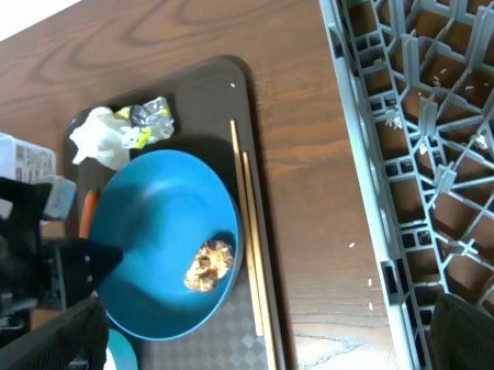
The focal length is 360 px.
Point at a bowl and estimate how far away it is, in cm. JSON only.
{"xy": [167, 209], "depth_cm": 43.6}
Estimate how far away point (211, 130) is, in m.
0.430
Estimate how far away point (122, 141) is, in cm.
45.0
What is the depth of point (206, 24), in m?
0.460
